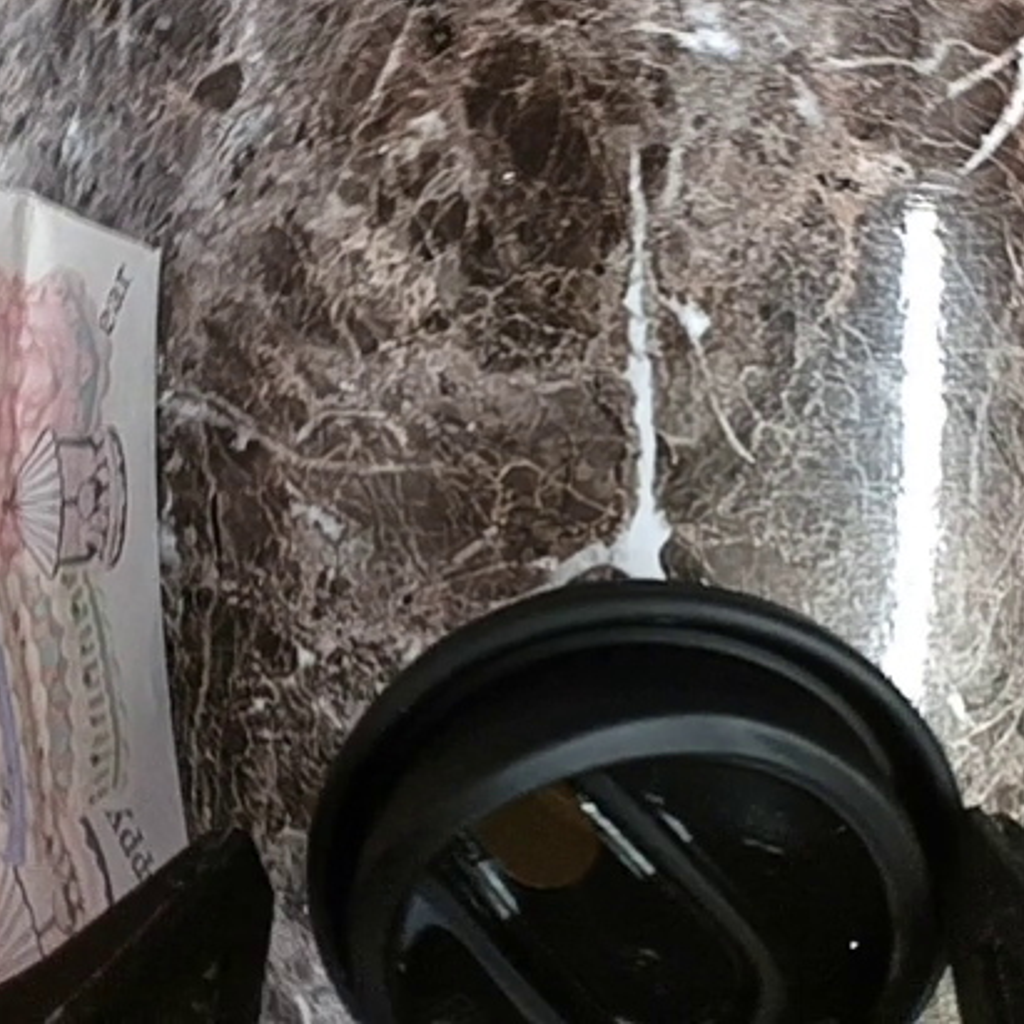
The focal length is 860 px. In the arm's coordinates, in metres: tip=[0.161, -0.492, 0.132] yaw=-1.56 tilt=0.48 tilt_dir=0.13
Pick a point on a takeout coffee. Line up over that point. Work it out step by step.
Takeout coffee: at (636, 786)
Going straight down, the gripper lands at: (609, 882)
Gap right in the picture ≈ 0.003 m
Gap up in the picture ≈ 0.015 m
Picture right, in the arm's axes = (cos(yaw), sin(yaw)) = (cos(-1.56), sin(-1.56)) = (0.011, -1.000)
Picture up, in the arm's axes = (-sin(yaw), cos(yaw)) = (1.000, 0.011)
Move = gap right × picture right + gap up × picture up = 0.003 × (0.011, -1.000) + 0.015 × (1.000, 0.011) = (0.015, -0.003) m
New position = tip + move = (0.161, -0.492) + (0.015, -0.003) = (0.176, -0.495) m
Distance to move = √(0.015² + (-0.003)²) = 0.015 m
Lined up before moving (within 0.02 m)? 0.015 < 0.02, so yes
